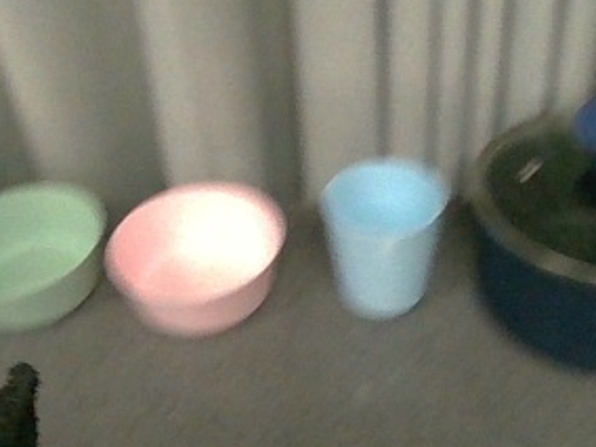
Need the camera-distance difference: point (164, 225) minus point (322, 439). [centimeters] Leave out the unit.

12.0

Give me the range from the camera to point (385, 34). [centimeters] Leave out the unit.

57.9

For this image, determine the depth of point (382, 240). [centimeters] Leave out the unit.

51.5

Find the distance between point (34, 248) and point (164, 225). [centimeters] Leave out the unit.

10.8

So how far away from us is point (305, 53) in this picture, in centimeters? Leave out the unit.

58.9

